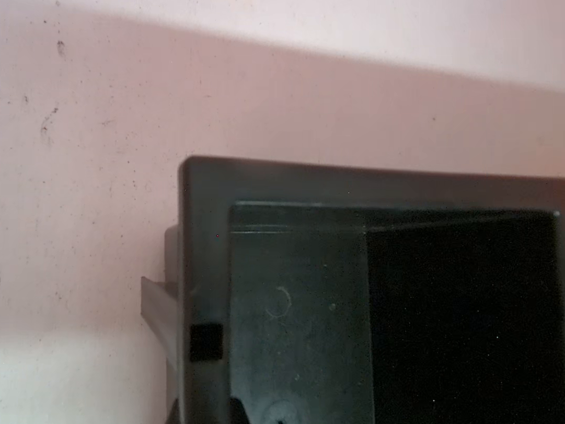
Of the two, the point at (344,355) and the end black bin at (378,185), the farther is the point at (344,355).
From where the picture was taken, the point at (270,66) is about 172 mm away.
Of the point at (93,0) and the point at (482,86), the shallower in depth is the point at (93,0).
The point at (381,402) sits 180 mm from the camera.
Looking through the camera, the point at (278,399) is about 157 mm away.
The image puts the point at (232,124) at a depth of 160 mm.
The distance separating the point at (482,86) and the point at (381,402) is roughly 176 mm.
